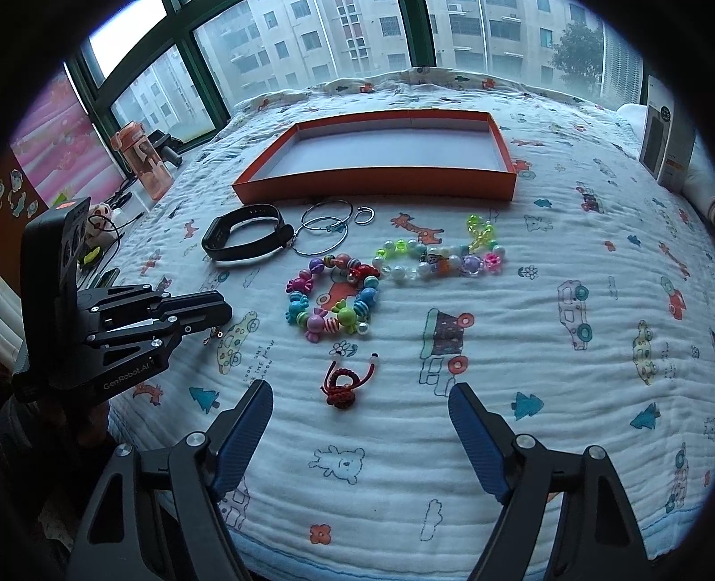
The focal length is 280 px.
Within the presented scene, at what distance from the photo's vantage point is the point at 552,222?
18.5 centimetres

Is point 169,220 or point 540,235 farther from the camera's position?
point 169,220

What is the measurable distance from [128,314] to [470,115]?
0.45m

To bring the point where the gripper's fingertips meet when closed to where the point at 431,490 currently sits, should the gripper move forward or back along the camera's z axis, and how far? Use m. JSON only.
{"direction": "back", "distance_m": 0.023}

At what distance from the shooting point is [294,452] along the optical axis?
0.13 metres

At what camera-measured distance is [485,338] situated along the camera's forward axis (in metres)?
0.15

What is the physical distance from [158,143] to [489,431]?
0.99 metres

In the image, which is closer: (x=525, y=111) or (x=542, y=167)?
(x=542, y=167)

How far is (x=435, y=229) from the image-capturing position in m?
0.20

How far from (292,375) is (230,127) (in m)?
0.69

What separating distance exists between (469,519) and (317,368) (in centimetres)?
11.9

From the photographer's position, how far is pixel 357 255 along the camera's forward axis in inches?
8.07

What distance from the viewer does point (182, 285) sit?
0.24 m

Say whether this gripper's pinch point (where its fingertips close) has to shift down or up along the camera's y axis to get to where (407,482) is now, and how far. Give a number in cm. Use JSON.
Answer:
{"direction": "down", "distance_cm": 4.6}

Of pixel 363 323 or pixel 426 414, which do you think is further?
pixel 363 323

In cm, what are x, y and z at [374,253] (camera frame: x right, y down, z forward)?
(1.2, -4.2, 20.3)

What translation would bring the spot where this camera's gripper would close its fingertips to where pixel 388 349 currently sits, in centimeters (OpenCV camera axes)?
(1.6, -1.3, 2.7)

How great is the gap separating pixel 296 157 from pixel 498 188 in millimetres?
275

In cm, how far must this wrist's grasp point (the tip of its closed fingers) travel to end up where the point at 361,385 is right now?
1.6

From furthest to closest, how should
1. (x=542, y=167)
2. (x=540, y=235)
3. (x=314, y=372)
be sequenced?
(x=542, y=167) → (x=540, y=235) → (x=314, y=372)

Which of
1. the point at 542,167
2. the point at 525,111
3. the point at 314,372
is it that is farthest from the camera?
the point at 525,111

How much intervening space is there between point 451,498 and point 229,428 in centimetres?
10.3

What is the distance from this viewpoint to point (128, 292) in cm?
16.3

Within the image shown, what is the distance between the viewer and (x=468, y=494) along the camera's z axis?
0.332 feet

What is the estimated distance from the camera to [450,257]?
6.93 inches

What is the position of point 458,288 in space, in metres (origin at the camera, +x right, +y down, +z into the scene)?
(0.064, -0.013, 0.170)

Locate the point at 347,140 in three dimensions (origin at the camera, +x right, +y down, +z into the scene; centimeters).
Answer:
(-1.6, -24.1, 33.9)
